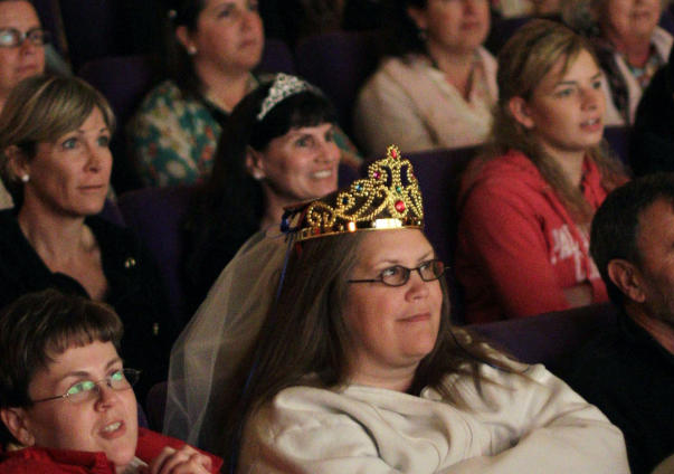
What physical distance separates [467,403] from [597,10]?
423cm

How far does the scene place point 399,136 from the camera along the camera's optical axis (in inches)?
314

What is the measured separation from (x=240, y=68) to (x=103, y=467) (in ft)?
13.1

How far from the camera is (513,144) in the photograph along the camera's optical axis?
669 cm

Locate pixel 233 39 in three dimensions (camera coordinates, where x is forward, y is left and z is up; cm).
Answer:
(782, 28, 54)

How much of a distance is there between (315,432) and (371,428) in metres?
0.10

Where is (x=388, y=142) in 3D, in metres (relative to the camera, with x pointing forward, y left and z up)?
(8.05, -0.14, 0.27)

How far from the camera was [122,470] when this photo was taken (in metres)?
4.24

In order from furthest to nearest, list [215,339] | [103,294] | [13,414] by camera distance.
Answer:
[103,294], [215,339], [13,414]

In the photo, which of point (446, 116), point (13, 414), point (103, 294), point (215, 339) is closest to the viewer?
point (13, 414)

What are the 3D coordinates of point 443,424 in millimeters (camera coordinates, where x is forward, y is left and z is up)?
(4593, -171, -301)

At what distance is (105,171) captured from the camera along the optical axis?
19.6ft

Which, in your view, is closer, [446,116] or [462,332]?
[462,332]

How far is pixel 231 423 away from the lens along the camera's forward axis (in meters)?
4.74

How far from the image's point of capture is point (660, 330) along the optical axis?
5251 mm

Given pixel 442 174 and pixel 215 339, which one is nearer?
pixel 215 339

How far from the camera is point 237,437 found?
184 inches

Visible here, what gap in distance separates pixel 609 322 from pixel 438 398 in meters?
0.70

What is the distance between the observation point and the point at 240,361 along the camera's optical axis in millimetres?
4882

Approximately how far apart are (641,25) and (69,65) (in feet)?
5.74

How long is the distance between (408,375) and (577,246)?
1678 mm

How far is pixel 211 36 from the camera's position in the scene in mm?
7864

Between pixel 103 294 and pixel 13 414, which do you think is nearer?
pixel 13 414
